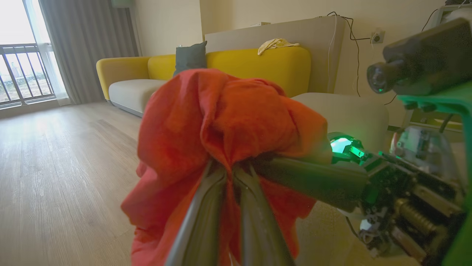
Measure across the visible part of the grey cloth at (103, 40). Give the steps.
Real size ≈ 117.8 cm
Opposite edges: (55, 54), (133, 33)
Size in pixels = √((133 − 55)² + (54 − 33)²) = 81 px
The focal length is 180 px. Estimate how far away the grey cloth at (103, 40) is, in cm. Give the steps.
Depth = focal length × real size / size in pixels = 180 × 117.8 / 81 = 261.8 cm
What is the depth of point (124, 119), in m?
1.919
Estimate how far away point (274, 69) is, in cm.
138.6
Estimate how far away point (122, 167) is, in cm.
108.2
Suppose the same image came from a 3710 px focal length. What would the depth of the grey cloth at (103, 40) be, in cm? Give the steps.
Depth = focal length × real size / size in pixels = 3710 × 117.8 / 81 = 5395.5 cm
